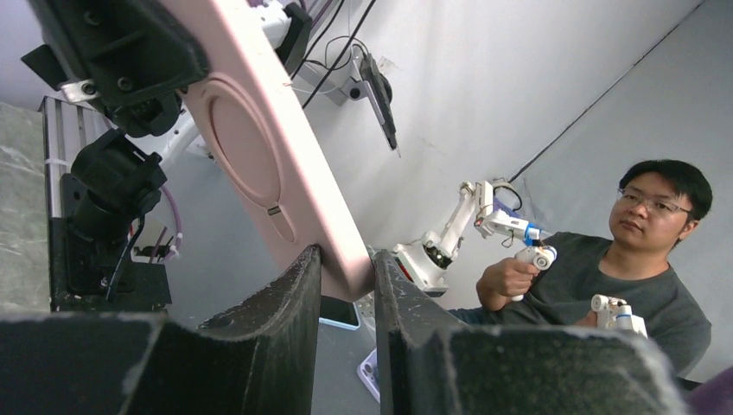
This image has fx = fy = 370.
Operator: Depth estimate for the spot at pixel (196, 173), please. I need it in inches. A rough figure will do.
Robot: Roughly 29 in.
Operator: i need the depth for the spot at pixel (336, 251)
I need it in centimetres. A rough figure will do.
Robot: Depth: 13 cm.
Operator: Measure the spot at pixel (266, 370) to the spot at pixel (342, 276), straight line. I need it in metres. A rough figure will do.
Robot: About 0.08 m.
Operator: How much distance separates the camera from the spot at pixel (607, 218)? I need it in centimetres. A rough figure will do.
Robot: It's about 213 cm away.
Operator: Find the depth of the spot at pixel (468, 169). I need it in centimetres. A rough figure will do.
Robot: 205 cm.
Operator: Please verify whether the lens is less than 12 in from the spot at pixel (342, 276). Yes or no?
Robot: yes
